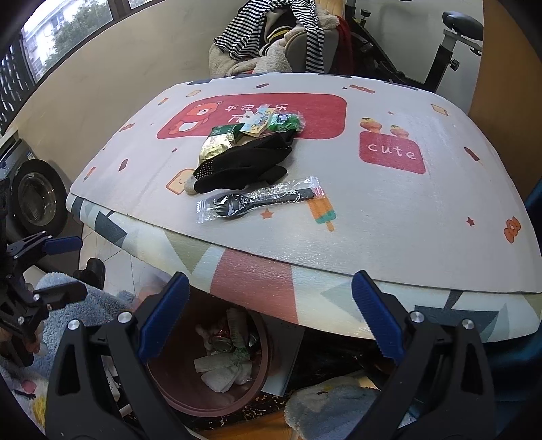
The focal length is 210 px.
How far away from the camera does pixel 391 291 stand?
14.6 centimetres

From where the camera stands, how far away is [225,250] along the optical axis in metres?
0.197

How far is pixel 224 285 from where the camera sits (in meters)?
0.182

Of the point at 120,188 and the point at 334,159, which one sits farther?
the point at 120,188

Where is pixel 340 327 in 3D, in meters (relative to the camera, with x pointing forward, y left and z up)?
(0.144, -0.056, -0.089)

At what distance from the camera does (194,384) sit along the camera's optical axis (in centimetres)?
32.9

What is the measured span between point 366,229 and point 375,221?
0.015 metres

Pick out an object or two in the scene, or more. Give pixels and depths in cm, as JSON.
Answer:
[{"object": "black glove", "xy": [244, 162], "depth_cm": 21.9}, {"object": "table", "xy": [407, 210], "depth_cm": 18.4}, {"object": "wrapped black fork", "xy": [257, 201], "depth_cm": 22.2}, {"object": "gold packet", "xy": [215, 146], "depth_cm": 26.4}]

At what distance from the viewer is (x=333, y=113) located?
12.33 inches

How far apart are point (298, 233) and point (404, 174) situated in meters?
0.152

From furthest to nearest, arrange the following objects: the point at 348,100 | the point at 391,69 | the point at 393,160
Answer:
the point at 391,69 → the point at 348,100 → the point at 393,160

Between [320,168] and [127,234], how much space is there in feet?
0.882

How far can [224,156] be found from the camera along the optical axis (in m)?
0.229

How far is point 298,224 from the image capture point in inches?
7.79

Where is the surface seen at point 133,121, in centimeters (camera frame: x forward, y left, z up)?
(49.1, 42.4, 29.7)

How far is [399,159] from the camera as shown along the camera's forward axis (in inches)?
8.96

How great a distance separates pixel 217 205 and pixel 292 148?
4.89 inches

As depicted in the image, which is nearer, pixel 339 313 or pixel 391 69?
pixel 339 313
